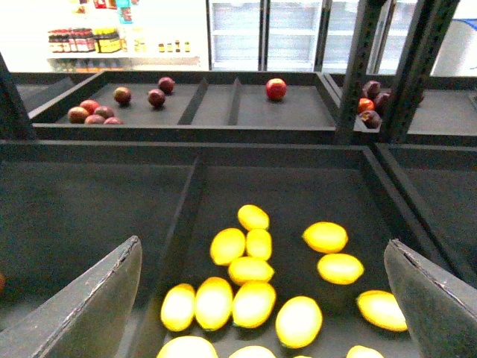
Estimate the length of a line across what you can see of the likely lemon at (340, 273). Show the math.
Real size ≈ 5.9 cm
Opposite edges: (340, 253), (340, 284)
Size in the image = 284 - 253 = 31 px
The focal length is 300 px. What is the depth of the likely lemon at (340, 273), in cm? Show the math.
Depth = focal length · real size / size in the image = 300 · 5.9 / 31 = 57.1 cm
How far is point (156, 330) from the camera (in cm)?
48.7
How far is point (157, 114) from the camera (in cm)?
128.9
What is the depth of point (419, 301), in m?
0.08
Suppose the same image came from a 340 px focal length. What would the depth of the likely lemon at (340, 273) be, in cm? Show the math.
Depth = focal length · real size / size in the image = 340 · 5.9 / 31 = 64.7 cm
